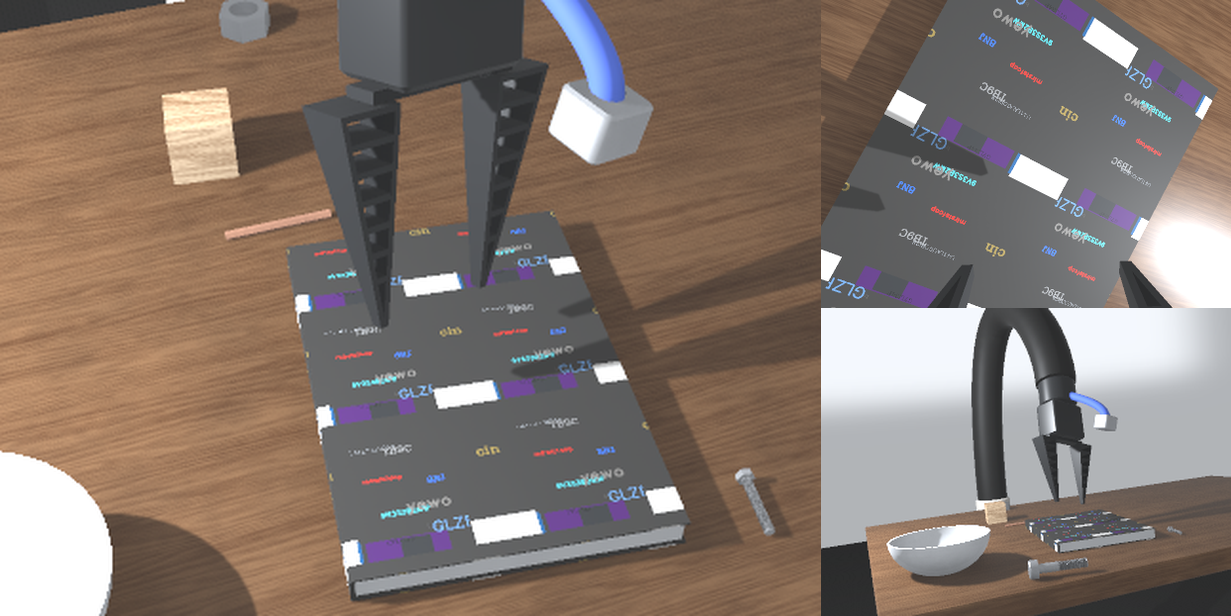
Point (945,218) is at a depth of 15 cm.
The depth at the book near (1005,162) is 16 cm.
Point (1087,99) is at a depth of 16 cm.
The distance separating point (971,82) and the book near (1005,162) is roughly 4 cm.
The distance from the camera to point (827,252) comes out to 15 cm.
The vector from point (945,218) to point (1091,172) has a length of 8 cm.
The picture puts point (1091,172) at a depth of 16 cm.
